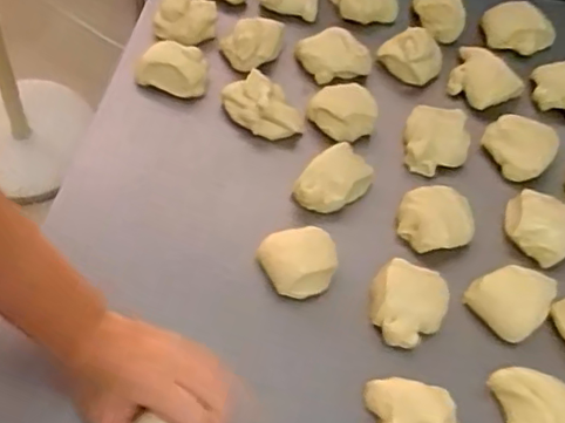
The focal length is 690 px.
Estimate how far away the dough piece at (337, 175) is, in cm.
61.3
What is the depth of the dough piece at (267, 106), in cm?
65.7
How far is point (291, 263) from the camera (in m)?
0.545
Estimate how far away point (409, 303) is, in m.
0.537
